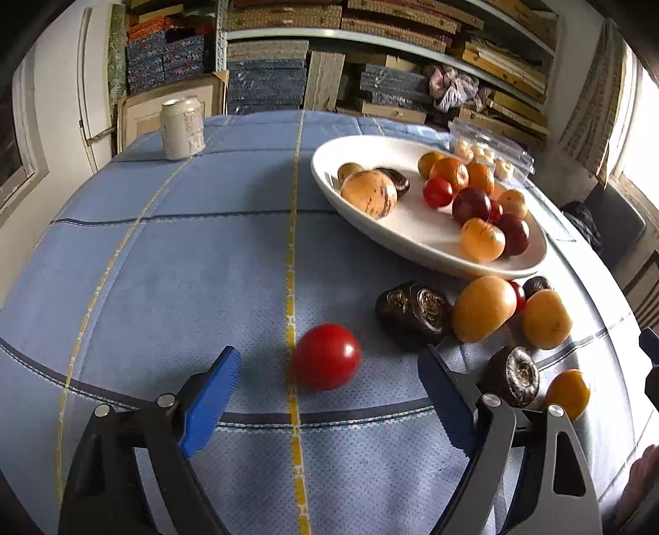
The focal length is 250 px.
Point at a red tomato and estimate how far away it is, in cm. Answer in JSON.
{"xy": [326, 356], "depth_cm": 10.7}
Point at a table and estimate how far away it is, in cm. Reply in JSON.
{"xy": [185, 267], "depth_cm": 16.2}
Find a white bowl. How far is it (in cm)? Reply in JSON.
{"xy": [412, 243], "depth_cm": 14.5}
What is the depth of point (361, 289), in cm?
16.6
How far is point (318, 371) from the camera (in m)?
0.107
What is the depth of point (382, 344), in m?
0.141
